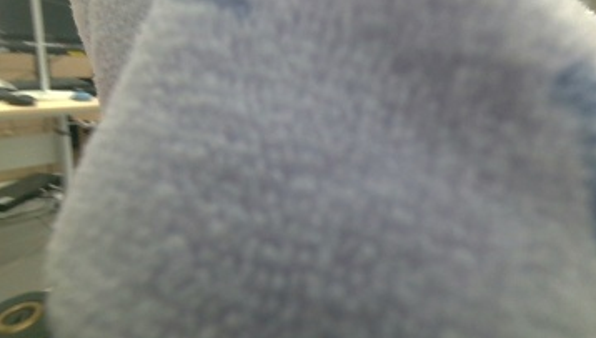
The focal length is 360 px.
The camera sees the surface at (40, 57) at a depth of 150.1 centimeters.
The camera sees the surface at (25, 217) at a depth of 176.3 centimeters.
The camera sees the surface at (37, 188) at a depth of 197.8 centimeters.
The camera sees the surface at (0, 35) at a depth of 140.9 centimeters.
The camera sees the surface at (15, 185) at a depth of 199.7 centimeters.
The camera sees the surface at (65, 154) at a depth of 173.0 centimeters.
